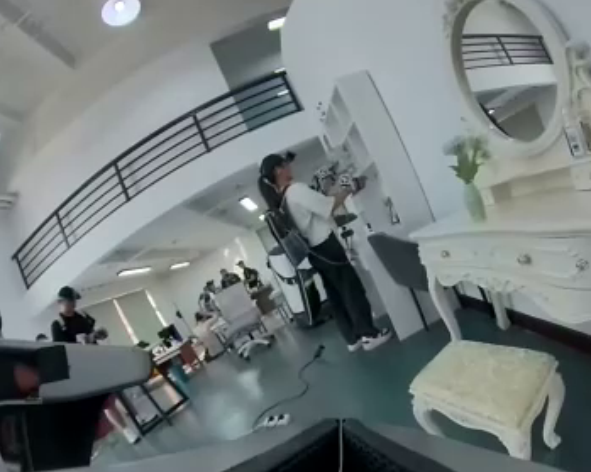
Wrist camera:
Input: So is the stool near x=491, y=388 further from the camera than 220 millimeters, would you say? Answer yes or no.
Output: Yes
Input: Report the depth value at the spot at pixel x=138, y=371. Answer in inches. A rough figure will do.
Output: It's roughly 6 inches from the lens.
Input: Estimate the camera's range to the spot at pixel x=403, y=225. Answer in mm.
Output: Somewhere near 1714 millimeters.
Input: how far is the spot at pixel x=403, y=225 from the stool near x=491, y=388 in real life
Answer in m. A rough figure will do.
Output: 1.38 meters
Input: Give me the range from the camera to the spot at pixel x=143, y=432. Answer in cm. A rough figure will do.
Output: Its depth is about 223 centimeters.
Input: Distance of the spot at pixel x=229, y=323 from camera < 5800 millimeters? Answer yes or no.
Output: Yes
